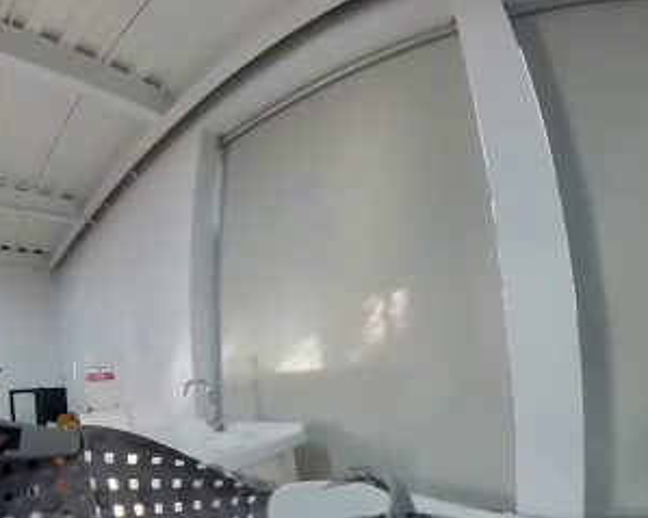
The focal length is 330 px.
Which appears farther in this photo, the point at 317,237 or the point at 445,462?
the point at 317,237

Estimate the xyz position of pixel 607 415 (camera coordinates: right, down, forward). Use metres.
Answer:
(0.873, 0.442, 0.701)

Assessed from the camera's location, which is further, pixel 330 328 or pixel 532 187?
pixel 330 328

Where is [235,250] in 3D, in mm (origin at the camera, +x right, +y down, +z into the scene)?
(-498, -57, 1923)

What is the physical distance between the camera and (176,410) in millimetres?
1767

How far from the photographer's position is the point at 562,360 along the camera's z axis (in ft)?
2.431

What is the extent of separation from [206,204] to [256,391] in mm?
1159

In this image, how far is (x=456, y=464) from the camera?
0.953m

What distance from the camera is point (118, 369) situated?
2.382 m

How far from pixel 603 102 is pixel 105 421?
3.325 meters

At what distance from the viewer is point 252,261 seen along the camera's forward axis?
5.940ft

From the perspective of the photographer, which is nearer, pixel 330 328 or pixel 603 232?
pixel 603 232

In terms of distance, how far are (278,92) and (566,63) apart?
1472 mm

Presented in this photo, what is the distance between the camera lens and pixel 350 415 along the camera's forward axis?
4.128ft

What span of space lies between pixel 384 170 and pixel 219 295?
3.722 ft

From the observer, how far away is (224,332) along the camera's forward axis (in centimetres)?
183.7

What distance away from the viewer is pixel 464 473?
3.033ft
